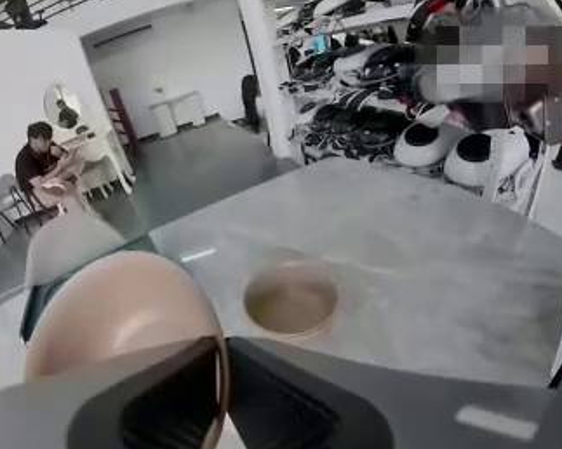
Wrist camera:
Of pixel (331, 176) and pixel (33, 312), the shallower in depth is pixel (33, 312).
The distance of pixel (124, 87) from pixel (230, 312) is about five thousand seven hundred eleven millimetres.
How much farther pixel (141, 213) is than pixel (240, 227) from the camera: one thousand eight hundred twenty-eight millimetres.
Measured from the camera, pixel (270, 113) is two thousand six hundred fifty-two millimetres away.
